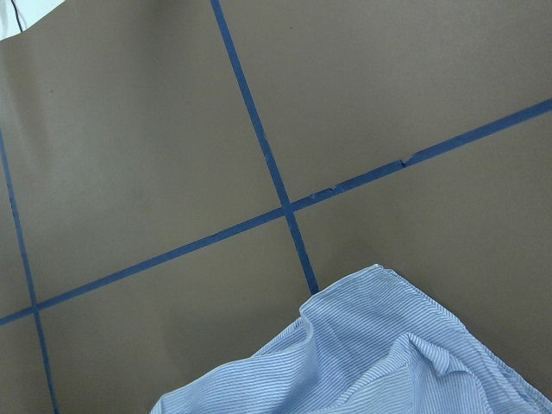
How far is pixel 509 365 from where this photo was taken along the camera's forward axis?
345 mm

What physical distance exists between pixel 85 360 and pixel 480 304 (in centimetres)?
47.5

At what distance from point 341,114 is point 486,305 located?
226 mm

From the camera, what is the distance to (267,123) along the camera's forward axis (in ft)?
1.448

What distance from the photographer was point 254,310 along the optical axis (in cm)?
43.5

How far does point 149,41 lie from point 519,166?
44.3 cm

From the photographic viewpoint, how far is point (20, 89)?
1.945 feet

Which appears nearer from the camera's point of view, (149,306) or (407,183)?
(407,183)

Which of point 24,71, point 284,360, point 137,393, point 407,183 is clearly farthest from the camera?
point 24,71

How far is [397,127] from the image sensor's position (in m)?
0.391

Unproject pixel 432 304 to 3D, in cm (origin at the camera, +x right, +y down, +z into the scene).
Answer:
(14.1, 8.9, 36.3)

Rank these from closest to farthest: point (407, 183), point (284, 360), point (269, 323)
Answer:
point (284, 360)
point (407, 183)
point (269, 323)

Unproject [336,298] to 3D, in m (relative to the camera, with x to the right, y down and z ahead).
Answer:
(0.058, 0.091, 0.389)

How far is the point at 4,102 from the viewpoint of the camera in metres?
0.603

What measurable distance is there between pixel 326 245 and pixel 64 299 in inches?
14.70

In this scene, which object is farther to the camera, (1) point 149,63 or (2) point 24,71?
(2) point 24,71

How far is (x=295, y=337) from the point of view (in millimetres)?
402

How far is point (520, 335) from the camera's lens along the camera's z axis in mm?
343

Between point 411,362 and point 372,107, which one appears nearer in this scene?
point 411,362

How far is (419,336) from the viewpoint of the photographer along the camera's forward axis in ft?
1.199

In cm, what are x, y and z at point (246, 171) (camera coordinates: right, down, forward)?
(-3.5, -3.9, 44.8)

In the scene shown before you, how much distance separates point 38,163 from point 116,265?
202mm

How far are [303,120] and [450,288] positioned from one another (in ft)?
0.726
